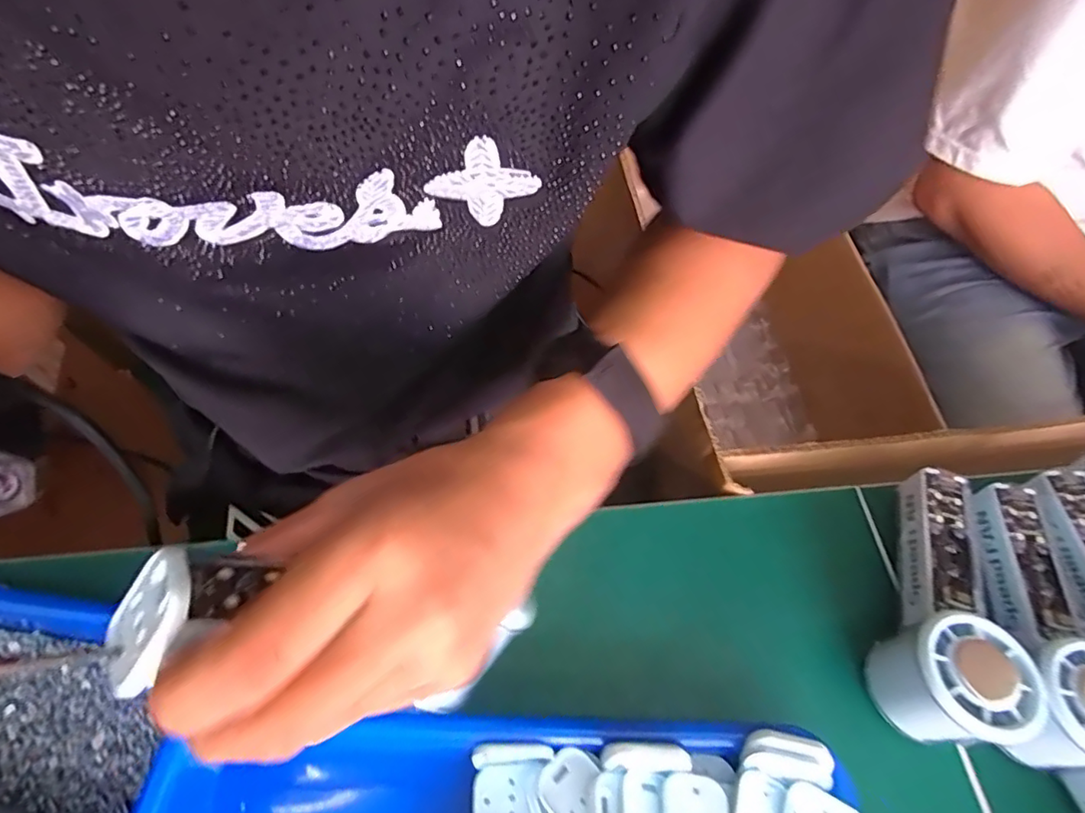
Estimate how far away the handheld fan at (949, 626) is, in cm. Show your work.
Endpoints: (908, 477), (1010, 746)
Actual size ≈ 16.2 cm
Apparent size = sqrt((1010 - 908)^2 + (746 - 477)^2) = 288 px
Focal length ≈ 560 px
Depth = focal length * actual size / apparent size = 560 * 16.2 / 288 = 31.5 cm
